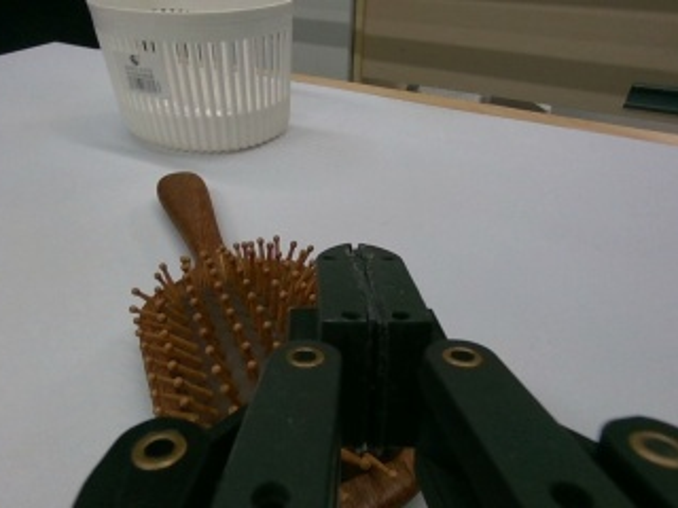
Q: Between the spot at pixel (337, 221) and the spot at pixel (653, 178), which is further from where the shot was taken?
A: The spot at pixel (653, 178)
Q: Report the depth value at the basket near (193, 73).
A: 31.1 centimeters
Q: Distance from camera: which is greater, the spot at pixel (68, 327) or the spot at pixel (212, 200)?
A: The spot at pixel (212, 200)
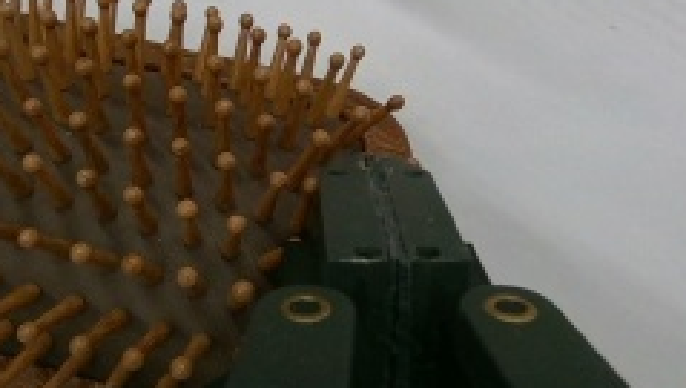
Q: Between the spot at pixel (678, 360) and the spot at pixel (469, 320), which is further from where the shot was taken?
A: The spot at pixel (678, 360)
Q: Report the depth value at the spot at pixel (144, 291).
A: 9.3 centimeters
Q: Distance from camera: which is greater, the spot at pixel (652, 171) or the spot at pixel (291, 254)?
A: The spot at pixel (652, 171)
